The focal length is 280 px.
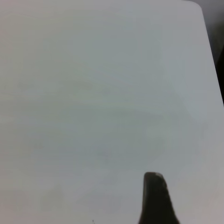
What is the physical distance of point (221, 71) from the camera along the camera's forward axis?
2.967 feet

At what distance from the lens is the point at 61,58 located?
61.6 centimetres

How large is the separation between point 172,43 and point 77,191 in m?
0.410

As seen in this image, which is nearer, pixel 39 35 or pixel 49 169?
pixel 49 169

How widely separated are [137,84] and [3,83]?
0.895 ft

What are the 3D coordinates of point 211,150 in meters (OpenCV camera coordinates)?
(0.183, 0.071, 0.537)

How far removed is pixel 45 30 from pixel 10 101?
0.207 m

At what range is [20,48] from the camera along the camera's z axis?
0.617 meters

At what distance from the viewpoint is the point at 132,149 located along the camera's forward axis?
519 millimetres

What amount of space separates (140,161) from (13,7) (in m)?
0.478

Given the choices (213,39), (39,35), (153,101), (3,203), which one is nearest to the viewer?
(3,203)

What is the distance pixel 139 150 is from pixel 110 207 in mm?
117

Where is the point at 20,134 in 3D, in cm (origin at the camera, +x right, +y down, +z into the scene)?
(-16.6, 4.2, 50.8)

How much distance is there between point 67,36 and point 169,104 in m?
0.279

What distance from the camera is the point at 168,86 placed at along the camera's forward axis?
0.606 meters

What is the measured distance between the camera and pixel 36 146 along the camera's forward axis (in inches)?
19.70

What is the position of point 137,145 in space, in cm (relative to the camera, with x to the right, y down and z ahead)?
(4.8, 6.2, 52.5)

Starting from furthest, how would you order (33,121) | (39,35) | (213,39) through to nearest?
1. (213,39)
2. (39,35)
3. (33,121)

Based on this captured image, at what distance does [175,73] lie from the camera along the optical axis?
0.629 meters

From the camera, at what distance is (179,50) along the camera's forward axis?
2.190 feet

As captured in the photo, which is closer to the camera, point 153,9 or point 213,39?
point 153,9

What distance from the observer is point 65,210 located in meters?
0.448

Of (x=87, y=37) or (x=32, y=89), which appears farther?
(x=87, y=37)
